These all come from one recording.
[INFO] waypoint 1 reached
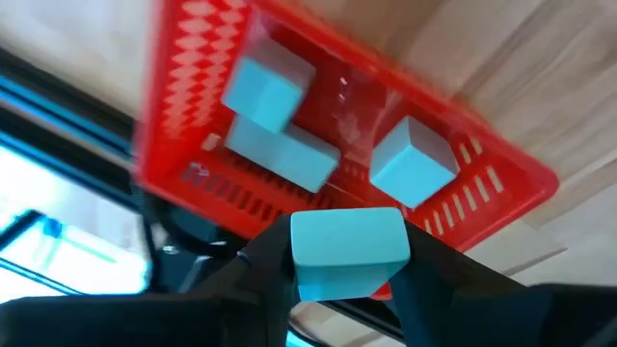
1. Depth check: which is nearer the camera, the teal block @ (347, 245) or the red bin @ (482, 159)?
teal block
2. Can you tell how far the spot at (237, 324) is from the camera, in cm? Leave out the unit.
4.6
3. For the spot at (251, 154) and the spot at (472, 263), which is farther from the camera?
spot at (251, 154)
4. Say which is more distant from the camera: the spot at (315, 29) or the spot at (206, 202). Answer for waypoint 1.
spot at (206, 202)
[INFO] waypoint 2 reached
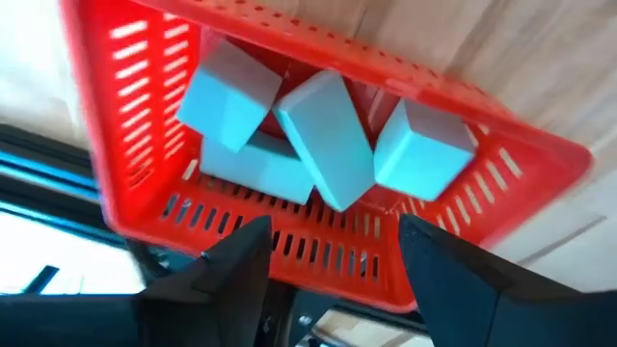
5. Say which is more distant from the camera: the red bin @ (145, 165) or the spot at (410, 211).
spot at (410, 211)
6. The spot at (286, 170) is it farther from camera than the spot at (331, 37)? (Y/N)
Y.
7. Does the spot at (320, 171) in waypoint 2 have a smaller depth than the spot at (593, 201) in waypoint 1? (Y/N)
Y.
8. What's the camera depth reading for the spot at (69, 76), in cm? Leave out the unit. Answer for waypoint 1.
20.2
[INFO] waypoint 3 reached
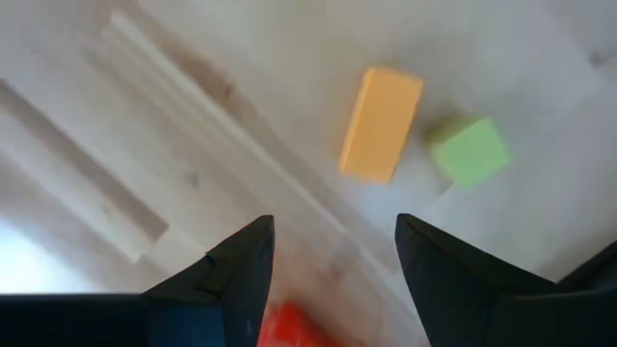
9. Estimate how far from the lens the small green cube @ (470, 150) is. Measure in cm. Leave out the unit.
17.5
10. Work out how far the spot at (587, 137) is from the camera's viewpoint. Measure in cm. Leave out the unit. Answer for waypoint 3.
19.7
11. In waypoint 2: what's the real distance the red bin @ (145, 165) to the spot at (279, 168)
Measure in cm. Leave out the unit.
6.2
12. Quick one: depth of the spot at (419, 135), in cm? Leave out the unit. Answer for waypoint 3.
20.1
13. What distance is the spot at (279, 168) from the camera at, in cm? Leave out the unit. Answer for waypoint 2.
15.8
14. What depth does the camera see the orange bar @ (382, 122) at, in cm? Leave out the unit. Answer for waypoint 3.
16.9
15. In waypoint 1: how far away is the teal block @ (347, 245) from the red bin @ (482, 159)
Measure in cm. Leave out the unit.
9.8
